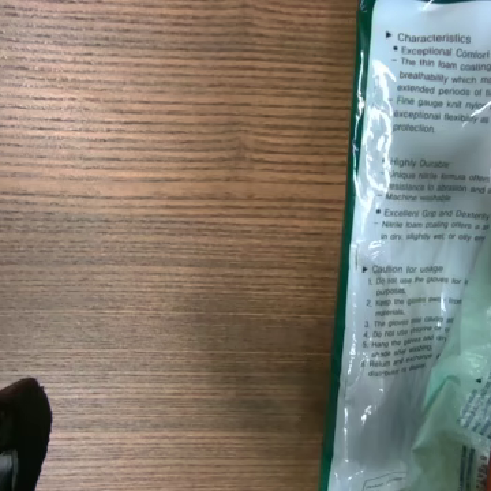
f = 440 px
<question>Were the pack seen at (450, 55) dragged directly toward the gripper, would it drift right or left in this view?</question>
<answer>Left.</answer>
<question>As the wrist camera sees it, which direction, right or left, takes the gripper away from contact with the pack?</question>
<answer>Left.</answer>
